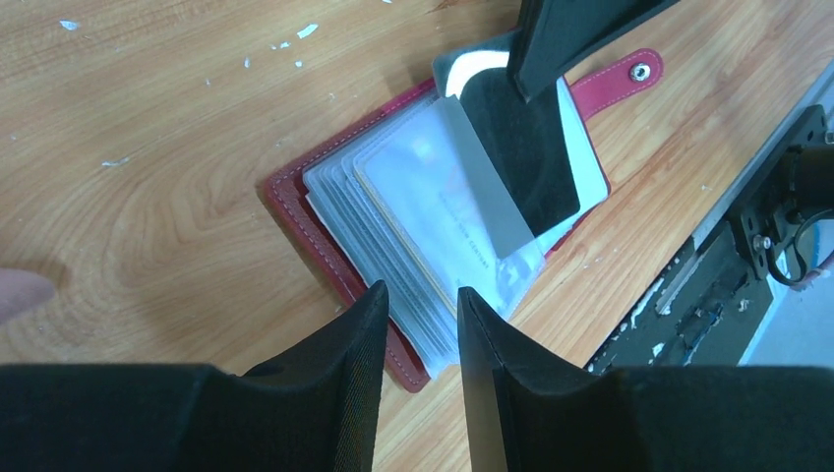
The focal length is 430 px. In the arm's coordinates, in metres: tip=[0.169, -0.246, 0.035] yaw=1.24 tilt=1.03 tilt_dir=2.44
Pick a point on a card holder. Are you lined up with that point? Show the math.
Card holder: at (606, 88)
Where the gripper would land, going straight down: (407, 290)
Offset right in the picture ≈ 0.124 m
Offset up in the picture ≈ 0.108 m
Picture right, in the arm's axes = (cos(yaw), sin(yaw)) = (cos(1.24), sin(1.24)) = (0.325, 0.946)
Picture up, in the arm's axes = (-sin(yaw), cos(yaw)) = (-0.946, 0.325)
Move = offset right × picture right + offset up × picture up = 0.124 × (0.325, 0.946) + 0.108 × (-0.946, 0.325) = (-0.062, 0.152) m
New position = tip + move = (0.169, -0.246) + (-0.062, 0.152) = (0.107, -0.094) m
Distance to move = √((-0.062)² + 0.152²) = 0.164 m
Lined up (within 0.02 m)? 0.164 ≥ 0.02, so no
